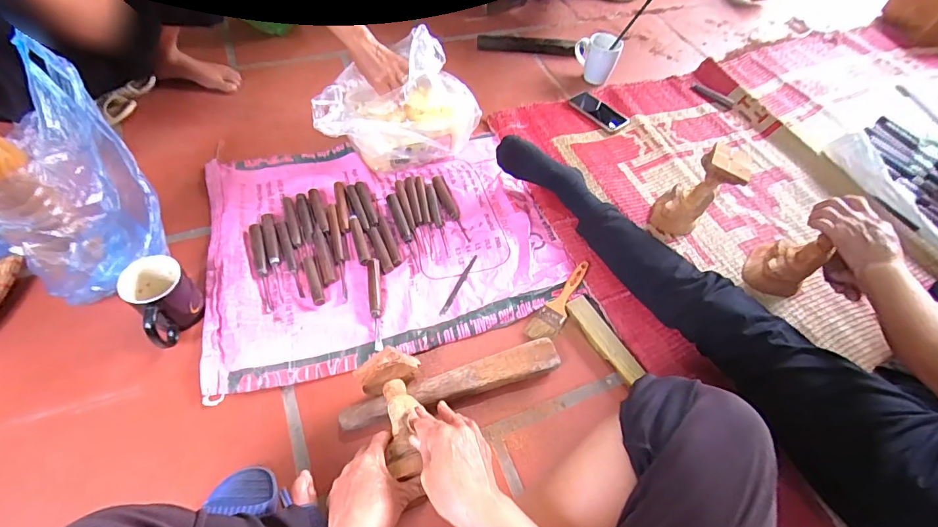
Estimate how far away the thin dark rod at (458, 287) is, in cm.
77.2
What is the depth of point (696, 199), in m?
0.778
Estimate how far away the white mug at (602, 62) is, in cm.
114.7
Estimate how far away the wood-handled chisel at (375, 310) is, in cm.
72.3
